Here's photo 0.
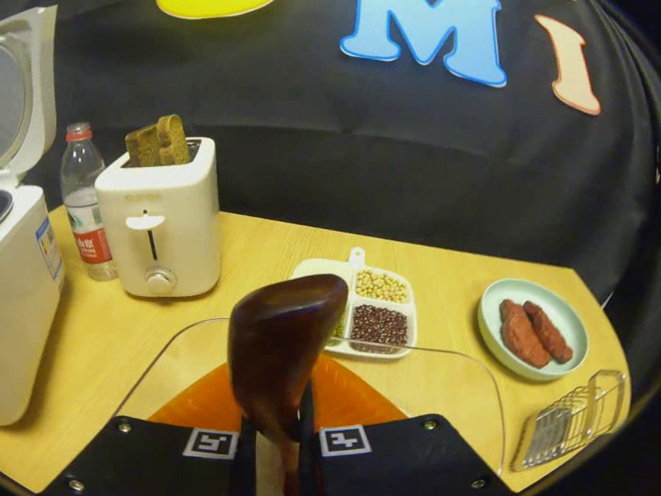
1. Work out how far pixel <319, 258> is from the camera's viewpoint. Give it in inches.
16.5
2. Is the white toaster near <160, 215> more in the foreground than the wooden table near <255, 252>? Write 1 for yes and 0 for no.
1
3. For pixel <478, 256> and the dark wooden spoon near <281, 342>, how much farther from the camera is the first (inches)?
16.8
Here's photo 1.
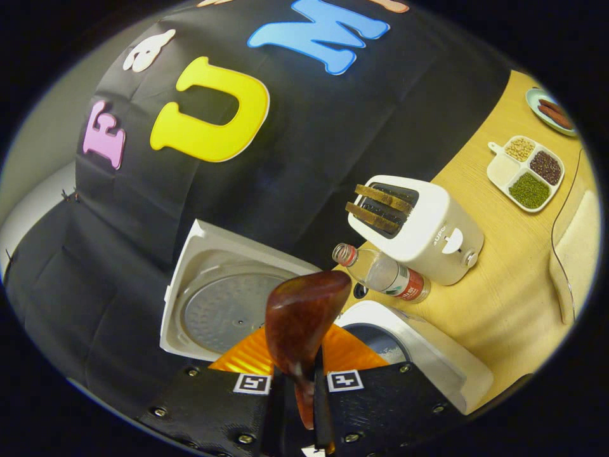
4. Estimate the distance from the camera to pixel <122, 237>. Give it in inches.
21.7
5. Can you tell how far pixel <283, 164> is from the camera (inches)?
18.7
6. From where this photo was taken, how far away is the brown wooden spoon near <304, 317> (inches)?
2.6
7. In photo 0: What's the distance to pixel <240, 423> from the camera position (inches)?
3.1
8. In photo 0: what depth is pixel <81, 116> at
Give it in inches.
16.0
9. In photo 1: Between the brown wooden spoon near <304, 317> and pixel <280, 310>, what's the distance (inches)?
0.4
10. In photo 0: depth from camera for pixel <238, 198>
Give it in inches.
21.3
